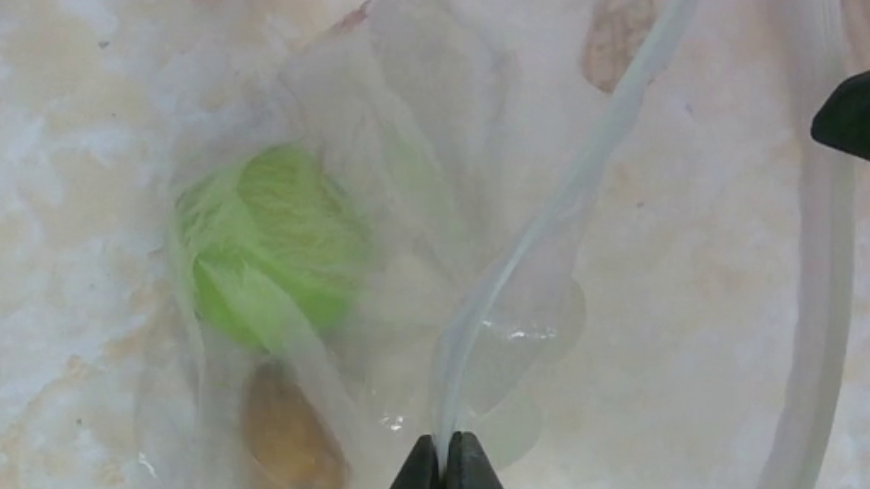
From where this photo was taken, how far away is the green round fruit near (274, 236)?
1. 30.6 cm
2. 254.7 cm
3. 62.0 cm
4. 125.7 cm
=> 1. 30.6 cm
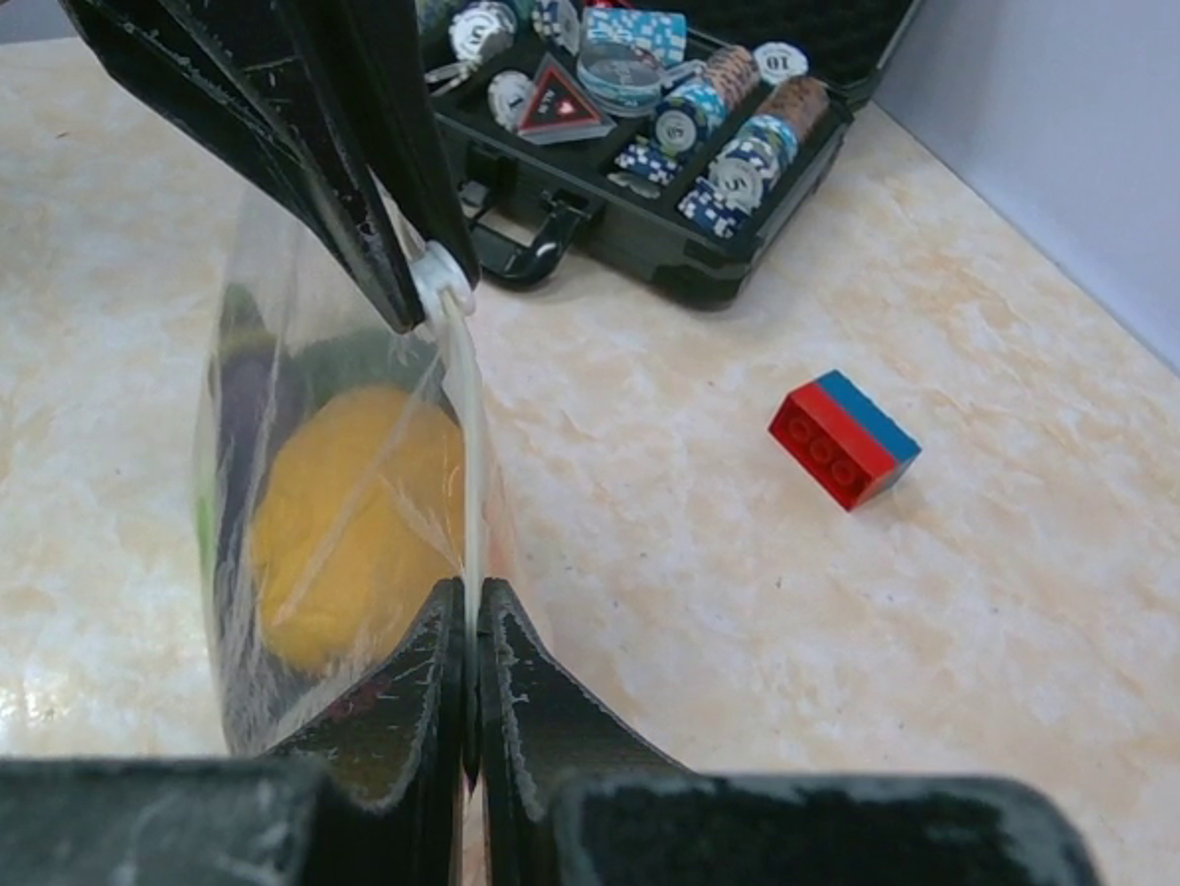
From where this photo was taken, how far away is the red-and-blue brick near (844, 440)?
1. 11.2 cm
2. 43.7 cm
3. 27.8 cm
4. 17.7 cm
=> 2. 43.7 cm
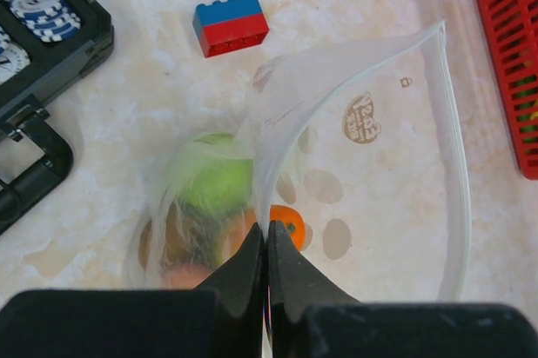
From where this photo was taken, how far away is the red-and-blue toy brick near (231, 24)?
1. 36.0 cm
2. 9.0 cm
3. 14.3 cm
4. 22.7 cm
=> 1. 36.0 cm
